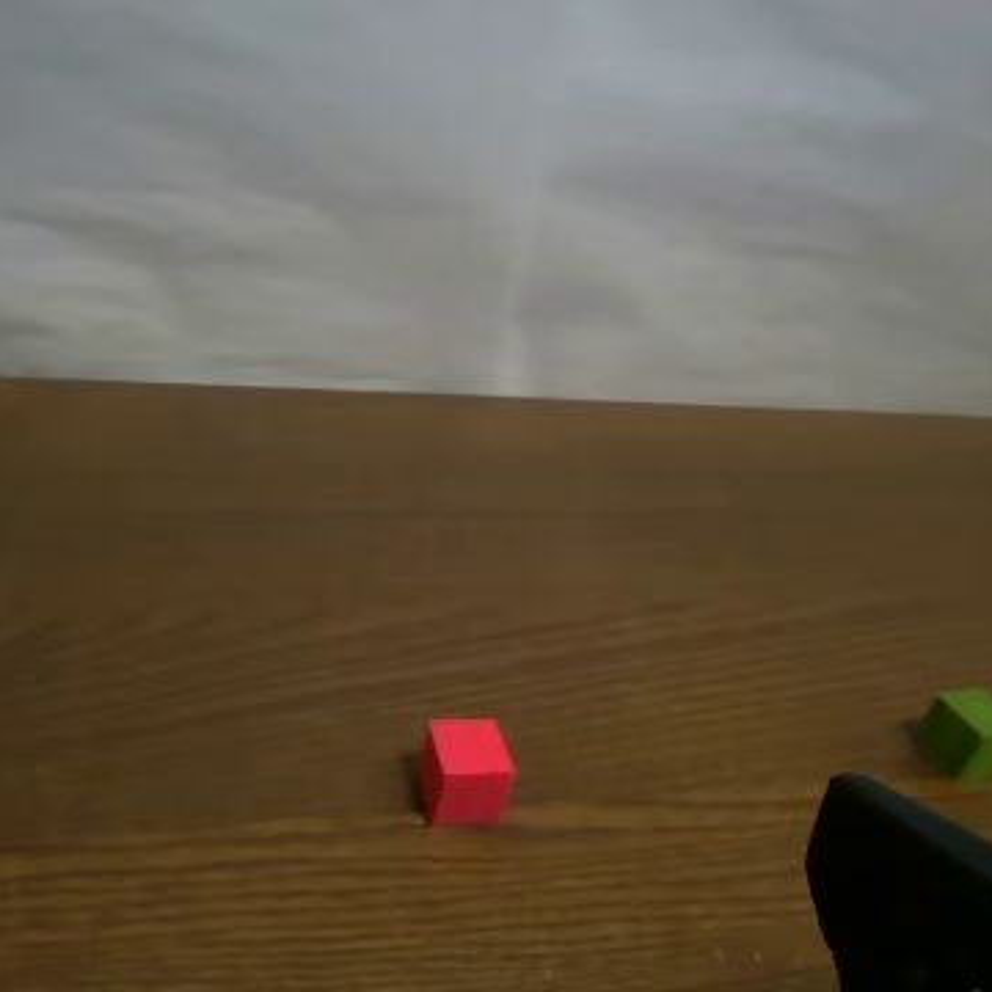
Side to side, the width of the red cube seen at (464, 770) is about 0.032 m.
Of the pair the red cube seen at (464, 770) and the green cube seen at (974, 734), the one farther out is the green cube.
